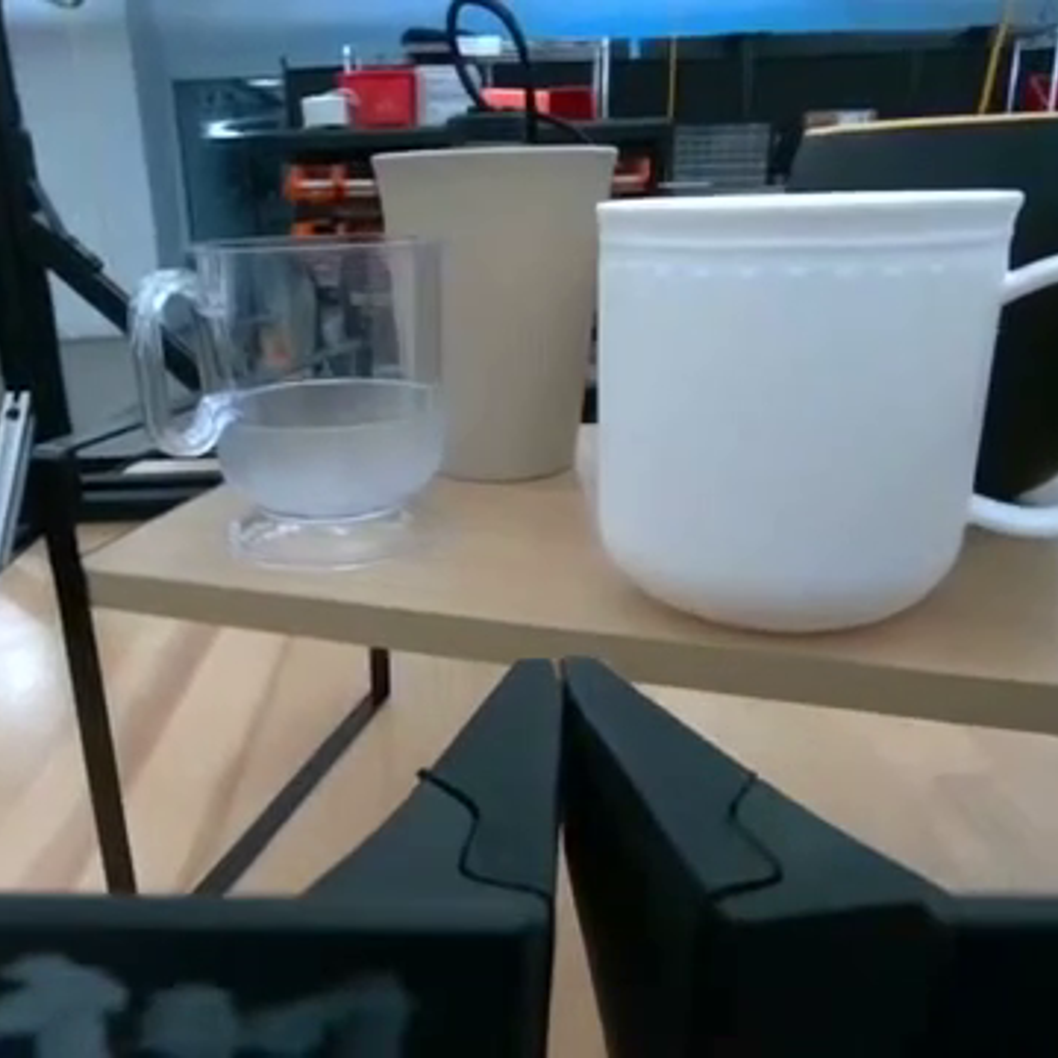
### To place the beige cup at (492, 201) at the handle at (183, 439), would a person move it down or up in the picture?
down

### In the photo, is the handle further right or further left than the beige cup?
left

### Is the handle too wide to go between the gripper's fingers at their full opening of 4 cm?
No

